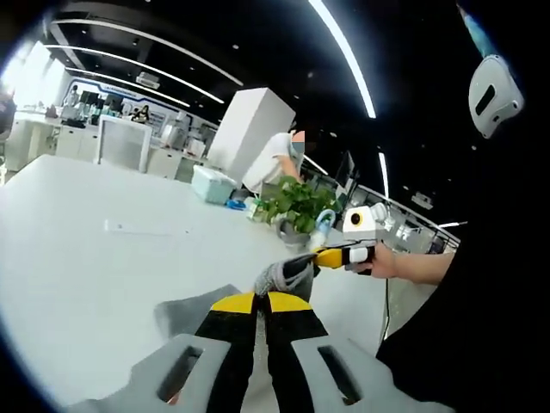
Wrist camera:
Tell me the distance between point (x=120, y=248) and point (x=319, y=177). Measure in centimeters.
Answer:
557.4 cm
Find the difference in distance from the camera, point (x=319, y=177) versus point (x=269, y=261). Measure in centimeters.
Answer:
494.0 cm
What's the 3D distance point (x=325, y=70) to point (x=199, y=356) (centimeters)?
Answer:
310.4 cm
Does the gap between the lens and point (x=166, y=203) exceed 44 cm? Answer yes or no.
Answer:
Yes
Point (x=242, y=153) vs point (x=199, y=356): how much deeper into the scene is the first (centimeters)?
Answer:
335.7 cm
